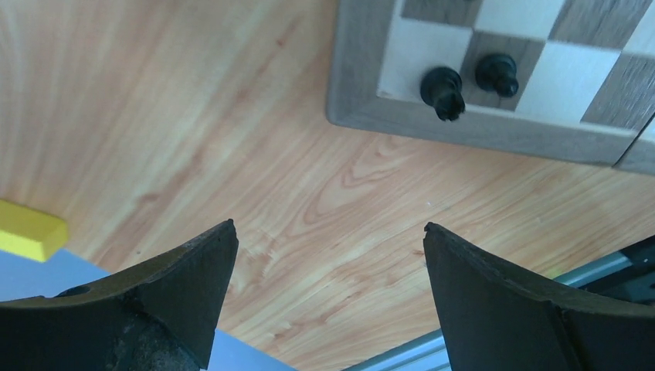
Operator: Q: lateral offset of the yellow block from the end effector's fingertips. [cm] Reply in plain English.
Robot: 22.0 cm left to line up with the yellow block.
Operator: Given the gripper's current pointing direction, how far ahead of the fingertips is the yellow block in cm? Reply in plain English.
Robot: 4.7 cm.
